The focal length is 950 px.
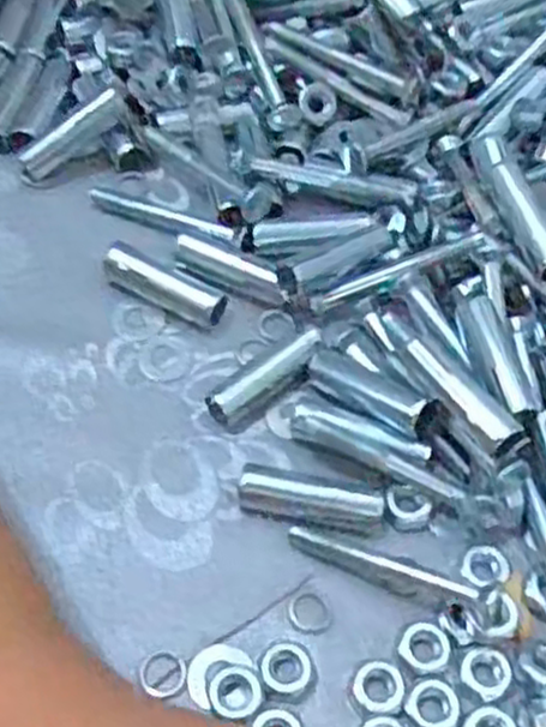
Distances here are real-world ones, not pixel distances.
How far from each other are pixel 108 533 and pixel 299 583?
0.052 metres

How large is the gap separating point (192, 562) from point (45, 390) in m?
0.069

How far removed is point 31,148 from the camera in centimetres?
31.0

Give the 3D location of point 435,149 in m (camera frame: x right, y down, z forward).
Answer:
(0.055, -0.073, 0.323)

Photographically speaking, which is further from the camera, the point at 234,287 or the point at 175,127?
the point at 175,127

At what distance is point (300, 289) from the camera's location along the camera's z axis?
28.4 cm

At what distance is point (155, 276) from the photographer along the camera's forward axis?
0.293 metres

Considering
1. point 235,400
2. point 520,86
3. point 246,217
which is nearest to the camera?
point 235,400

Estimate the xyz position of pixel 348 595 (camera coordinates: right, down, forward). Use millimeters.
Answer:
(19, 60, 243)

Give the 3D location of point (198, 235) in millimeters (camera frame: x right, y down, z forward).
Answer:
(-24, -41, 303)

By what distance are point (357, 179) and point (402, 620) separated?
14.7 cm

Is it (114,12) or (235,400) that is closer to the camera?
(235,400)

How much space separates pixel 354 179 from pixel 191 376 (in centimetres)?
8.9

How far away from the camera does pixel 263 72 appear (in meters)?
0.333

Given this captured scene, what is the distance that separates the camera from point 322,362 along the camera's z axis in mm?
277

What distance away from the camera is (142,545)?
249 mm

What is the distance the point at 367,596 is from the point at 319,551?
17mm

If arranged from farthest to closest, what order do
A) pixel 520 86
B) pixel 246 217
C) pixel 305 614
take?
1. pixel 520 86
2. pixel 246 217
3. pixel 305 614

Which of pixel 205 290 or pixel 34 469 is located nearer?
pixel 34 469

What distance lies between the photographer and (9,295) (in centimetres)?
29.2

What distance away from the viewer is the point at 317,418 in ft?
0.872

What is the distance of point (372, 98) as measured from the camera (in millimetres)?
327

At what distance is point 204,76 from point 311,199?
0.062m
